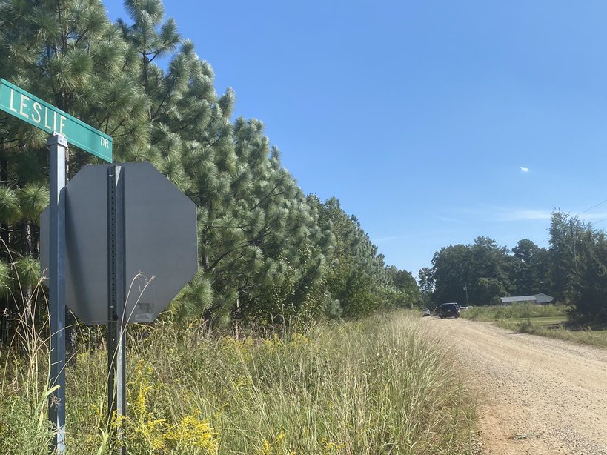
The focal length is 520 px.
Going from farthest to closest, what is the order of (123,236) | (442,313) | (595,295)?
1. (442,313)
2. (595,295)
3. (123,236)

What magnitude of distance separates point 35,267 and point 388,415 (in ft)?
15.4

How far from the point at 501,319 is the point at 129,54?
124 ft

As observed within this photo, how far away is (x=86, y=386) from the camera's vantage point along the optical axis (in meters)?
4.17

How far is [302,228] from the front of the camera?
54.5ft

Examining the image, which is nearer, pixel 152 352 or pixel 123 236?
pixel 123 236

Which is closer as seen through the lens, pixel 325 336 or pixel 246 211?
pixel 325 336

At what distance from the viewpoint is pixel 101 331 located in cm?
711

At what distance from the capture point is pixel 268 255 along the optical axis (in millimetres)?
15710

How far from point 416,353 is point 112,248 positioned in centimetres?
605

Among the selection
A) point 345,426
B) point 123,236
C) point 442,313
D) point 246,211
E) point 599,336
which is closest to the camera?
point 123,236

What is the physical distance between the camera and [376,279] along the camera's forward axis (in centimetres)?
3827

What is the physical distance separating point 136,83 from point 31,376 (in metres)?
7.30

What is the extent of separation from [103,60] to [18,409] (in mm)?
7447

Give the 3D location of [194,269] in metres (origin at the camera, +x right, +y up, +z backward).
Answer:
(-0.57, -0.22, -2.74)

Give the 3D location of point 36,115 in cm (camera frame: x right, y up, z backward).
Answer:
(-139, 58, -278)

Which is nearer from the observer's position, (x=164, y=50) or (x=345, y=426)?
(x=345, y=426)

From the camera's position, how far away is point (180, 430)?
8.33 ft

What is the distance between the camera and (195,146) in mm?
12602

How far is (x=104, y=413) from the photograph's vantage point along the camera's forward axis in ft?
10.0

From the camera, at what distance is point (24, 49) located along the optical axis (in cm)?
814

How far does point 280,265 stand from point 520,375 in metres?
7.15

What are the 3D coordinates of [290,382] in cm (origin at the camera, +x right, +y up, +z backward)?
(-13, -159, -528)
